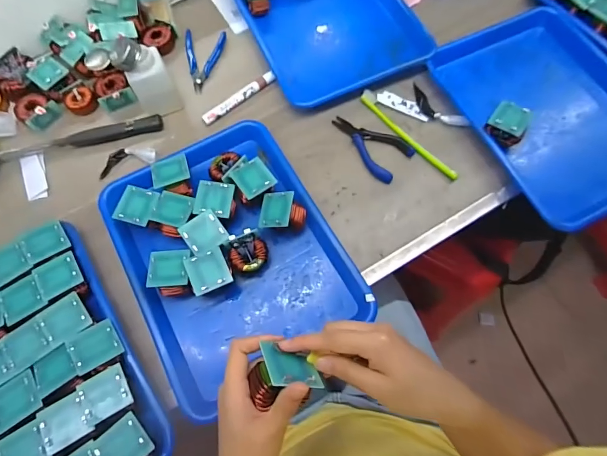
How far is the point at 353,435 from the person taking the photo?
43.4cm

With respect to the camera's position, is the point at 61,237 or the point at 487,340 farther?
the point at 487,340

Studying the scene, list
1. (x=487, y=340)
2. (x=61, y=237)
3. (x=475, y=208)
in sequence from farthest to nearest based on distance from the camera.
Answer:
(x=487, y=340) → (x=475, y=208) → (x=61, y=237)

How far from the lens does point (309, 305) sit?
457 millimetres

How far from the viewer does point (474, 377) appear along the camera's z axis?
112.2cm

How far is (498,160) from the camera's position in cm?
51.4

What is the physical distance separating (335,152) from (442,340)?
86.5 cm

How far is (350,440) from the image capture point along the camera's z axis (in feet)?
1.419

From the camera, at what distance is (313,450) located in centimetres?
43.5

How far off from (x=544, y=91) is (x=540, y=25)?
13.5 cm

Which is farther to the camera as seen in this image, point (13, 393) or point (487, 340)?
point (487, 340)

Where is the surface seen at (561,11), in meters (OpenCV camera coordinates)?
(0.430, -0.361, 0.612)

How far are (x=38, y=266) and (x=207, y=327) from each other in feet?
0.698

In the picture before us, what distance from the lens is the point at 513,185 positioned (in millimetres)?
510

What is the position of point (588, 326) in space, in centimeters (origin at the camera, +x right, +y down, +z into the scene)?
(98.0, 33.9, 126.7)

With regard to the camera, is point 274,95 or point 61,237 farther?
point 274,95

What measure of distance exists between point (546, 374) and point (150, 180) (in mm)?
1506

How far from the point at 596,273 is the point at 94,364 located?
1.439 metres

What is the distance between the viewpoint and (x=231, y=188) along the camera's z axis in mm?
471

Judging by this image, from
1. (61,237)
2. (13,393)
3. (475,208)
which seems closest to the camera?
(13,393)

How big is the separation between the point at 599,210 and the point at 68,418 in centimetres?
69.0

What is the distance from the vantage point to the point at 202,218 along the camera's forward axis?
1.474 feet

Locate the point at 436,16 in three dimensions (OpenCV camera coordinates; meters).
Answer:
(0.261, -0.413, 0.720)
